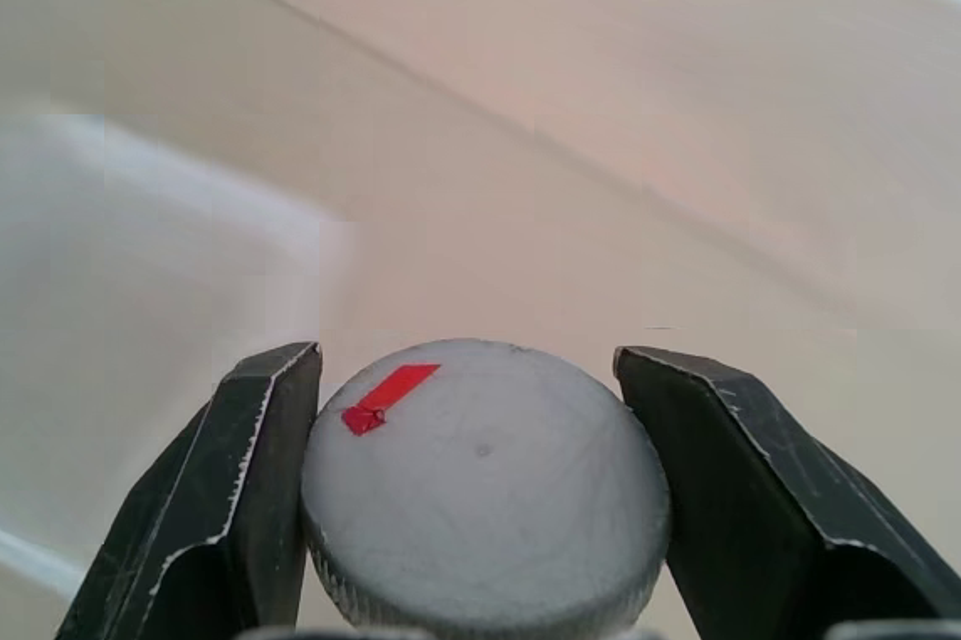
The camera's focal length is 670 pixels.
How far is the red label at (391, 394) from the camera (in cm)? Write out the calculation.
Real size ≈ 1.4 cm
Edges: (349, 428), (428, 365)
Size in the image = sqrt((428 - 349)^2 + (428 - 365)^2) = 101 px
Depth = focal length * real size / size in the image = 670 * 1.4 / 101 = 9.3 cm
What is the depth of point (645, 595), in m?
0.074
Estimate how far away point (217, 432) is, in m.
0.069
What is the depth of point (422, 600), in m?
0.068
